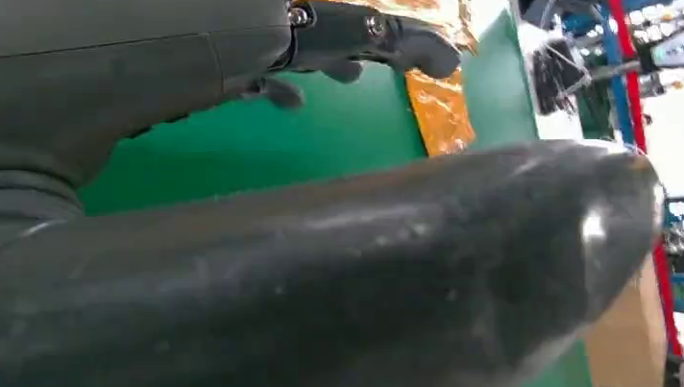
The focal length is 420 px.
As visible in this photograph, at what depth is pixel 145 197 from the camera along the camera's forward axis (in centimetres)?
17.7

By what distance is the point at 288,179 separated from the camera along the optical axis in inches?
9.81

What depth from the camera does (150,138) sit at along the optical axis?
0.185m

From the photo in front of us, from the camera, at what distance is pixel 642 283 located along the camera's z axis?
755mm
